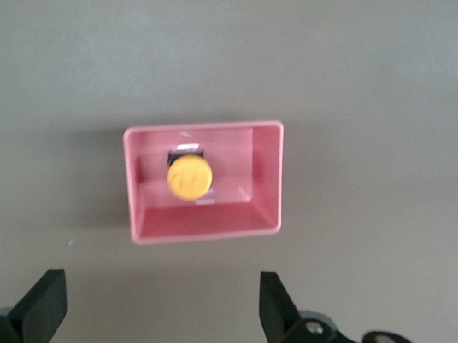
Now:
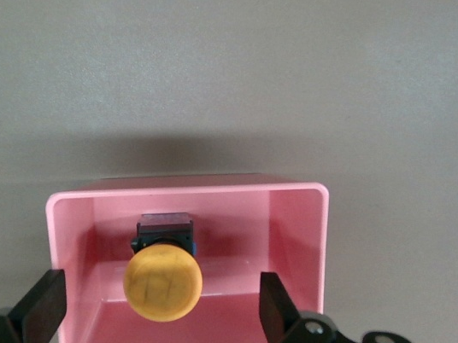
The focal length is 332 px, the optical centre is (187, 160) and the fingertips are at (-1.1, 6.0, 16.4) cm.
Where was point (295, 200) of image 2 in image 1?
[264, 134]
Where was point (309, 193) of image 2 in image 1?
[272, 128]
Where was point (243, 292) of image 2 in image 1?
[235, 201]
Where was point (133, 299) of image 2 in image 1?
[174, 186]
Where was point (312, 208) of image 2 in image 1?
[274, 138]
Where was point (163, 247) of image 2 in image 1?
[190, 157]
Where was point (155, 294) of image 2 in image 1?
[186, 183]
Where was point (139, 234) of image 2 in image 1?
[171, 156]
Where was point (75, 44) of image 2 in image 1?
[125, 38]
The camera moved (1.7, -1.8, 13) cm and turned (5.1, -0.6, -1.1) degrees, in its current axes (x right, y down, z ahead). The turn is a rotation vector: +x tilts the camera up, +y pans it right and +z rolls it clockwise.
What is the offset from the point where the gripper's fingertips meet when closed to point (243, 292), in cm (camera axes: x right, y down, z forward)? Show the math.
Same point in image 1: (235, 201)
Lens distortion: small
With the camera's turn undone = (235, 201) rotated by (-5.1, 0.6, 1.1) degrees = (238, 232)
Shift in y = 232 - 292 = -60 px
Pixels from centre = 232 - 160 = 72 px
Depth = (focal length * move down - pixels from centre * move ahead) / shift = (332 * (-1.8) - 72 * 13) / (-60) = (-597.6 - 936) / (-60) = -1533.6 / (-60) = 25.6 cm
Right of the camera = (x - centre x) * depth / focal length = (243 - 187) * 25.6 / 332 = 4.3 cm
Down from the camera = (y - centre y) * depth / focal length = (292 - 160) * 25.6 / 332 = 10.2 cm
Offset = (right, down, depth) - fingertips = (4.3, 10.2, 25.6) - (-1.1, 6.0, 16.4) = (5.4, 4.2, 9.2) cm
Between the fingers? no
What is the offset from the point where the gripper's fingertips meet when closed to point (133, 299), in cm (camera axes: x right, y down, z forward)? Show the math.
Same point in image 1: (174, 186)
Lens distortion: small
With the camera's turn undone = (174, 186) rotated by (-5.1, 0.6, 1.1) degrees = (177, 216)
Shift in y = 216 - 299 = -83 px
Pixels from centre = 216 - 160 = 56 px
Depth = (focal length * move down - pixels from centre * move ahead) / shift = (332 * (-1.8) - 56 * 13) / (-83) = (-597.6 - 728) / (-83) = -1325.6 / (-83) = 16.0 cm
Right of the camera = (x - centre x) * depth / focal length = (133 - 187) * 16.0 / 332 = -2.6 cm
Down from the camera = (y - centre y) * depth / focal length = (299 - 160) * 16.0 / 332 = 6.7 cm
Offset = (right, down, depth) - fingertips = (-2.6, 6.7, 16.0) - (-1.1, 6.0, 16.4) = (-1.5, 0.7, -0.4) cm
Between the fingers? yes
